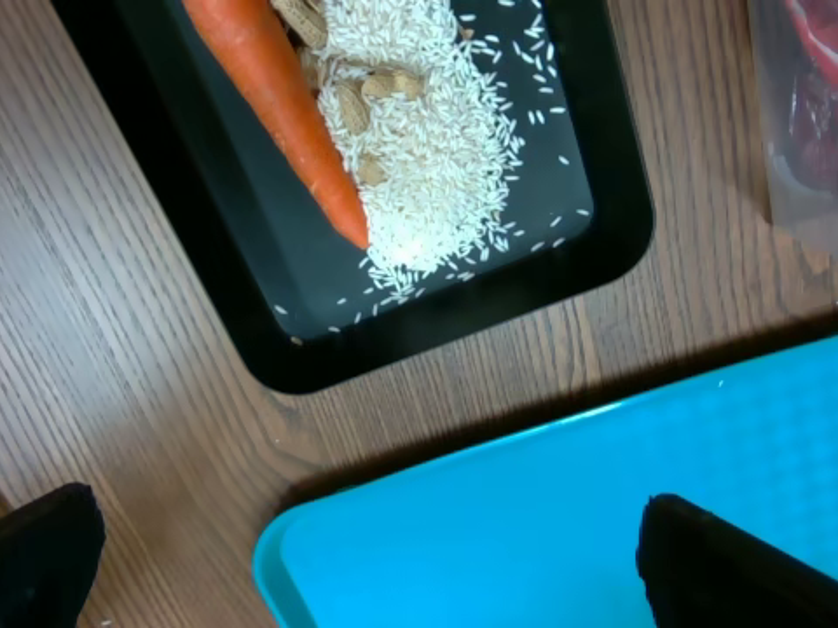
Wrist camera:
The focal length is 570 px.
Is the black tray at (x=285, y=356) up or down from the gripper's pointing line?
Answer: For pointing at the black tray at (x=285, y=356), the required vertical shift in the gripper frame is down.
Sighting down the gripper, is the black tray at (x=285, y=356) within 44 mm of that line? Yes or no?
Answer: No.
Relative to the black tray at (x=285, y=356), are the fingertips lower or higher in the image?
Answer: In the image, the fingertips appear lower than the black tray at (x=285, y=356).
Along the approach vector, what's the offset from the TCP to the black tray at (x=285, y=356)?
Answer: Measured along the approach axis, the fingertips are short of the black tray at (x=285, y=356) by 0.175 m.
